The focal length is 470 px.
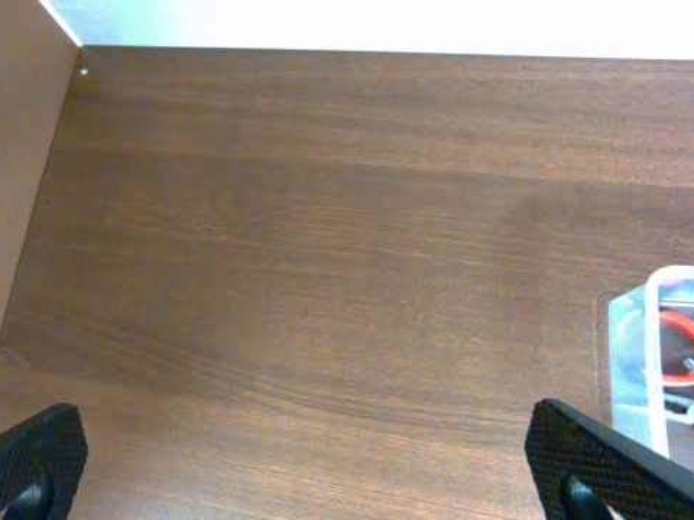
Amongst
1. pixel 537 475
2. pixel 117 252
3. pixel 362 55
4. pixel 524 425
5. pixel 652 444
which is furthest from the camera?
pixel 362 55

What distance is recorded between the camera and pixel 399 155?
0.529m

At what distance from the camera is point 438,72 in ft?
1.805

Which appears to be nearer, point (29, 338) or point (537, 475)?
point (537, 475)

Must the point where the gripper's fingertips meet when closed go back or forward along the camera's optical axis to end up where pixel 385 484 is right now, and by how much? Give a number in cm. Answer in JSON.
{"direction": "forward", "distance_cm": 35.5}

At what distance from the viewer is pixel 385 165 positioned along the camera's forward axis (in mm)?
528

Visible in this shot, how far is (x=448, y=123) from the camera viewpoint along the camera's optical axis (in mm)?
534

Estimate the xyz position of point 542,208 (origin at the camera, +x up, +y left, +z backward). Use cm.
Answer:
(5.3, -20.1, -50.2)

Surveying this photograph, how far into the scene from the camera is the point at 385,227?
0.510 metres

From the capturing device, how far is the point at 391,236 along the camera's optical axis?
19.97 inches

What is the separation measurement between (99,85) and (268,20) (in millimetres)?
245

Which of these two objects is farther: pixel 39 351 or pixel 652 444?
pixel 39 351

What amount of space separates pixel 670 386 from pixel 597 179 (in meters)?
0.210

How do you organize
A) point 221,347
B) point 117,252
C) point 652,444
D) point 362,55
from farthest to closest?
point 362,55, point 117,252, point 221,347, point 652,444

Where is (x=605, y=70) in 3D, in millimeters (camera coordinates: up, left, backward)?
(209, -282, -535)

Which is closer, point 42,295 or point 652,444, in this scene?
point 652,444

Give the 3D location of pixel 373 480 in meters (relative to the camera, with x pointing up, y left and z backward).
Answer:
(-0.211, -0.025, -0.451)

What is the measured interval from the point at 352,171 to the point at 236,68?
8.05 inches

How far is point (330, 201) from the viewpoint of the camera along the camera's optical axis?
522 millimetres

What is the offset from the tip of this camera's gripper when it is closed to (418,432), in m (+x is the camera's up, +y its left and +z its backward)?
(-0.133, -0.077, -0.364)

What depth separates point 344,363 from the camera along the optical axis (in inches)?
18.87

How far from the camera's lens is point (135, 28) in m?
0.560

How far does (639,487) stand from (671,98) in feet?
1.905

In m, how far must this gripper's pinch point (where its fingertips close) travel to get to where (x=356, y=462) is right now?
0.397

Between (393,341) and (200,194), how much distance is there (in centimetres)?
27.6

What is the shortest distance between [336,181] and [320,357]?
0.637 ft

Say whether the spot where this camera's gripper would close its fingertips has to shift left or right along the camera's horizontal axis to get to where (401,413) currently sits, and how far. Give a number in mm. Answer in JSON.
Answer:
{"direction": "right", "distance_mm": 60}
